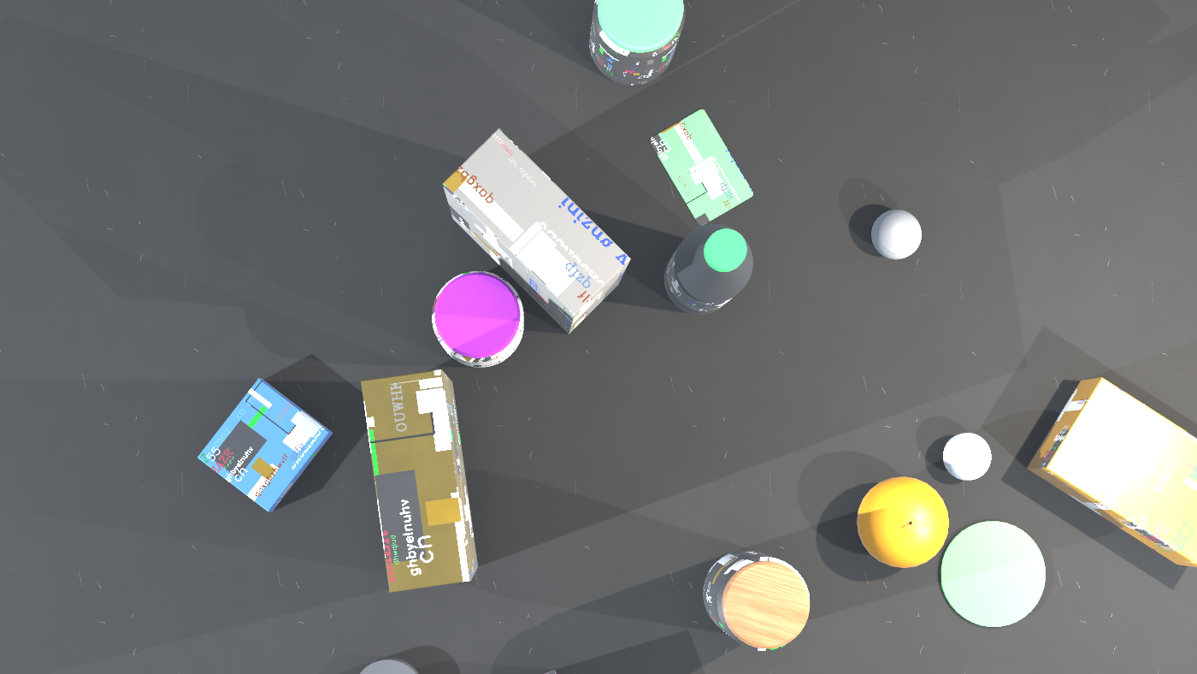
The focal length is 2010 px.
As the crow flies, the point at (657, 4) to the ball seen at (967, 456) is 1.5 feet.
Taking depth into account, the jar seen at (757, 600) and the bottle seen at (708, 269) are 0.8 feet apart.
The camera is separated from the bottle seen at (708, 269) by 4.9 feet.
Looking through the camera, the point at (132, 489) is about 5.5 feet away.
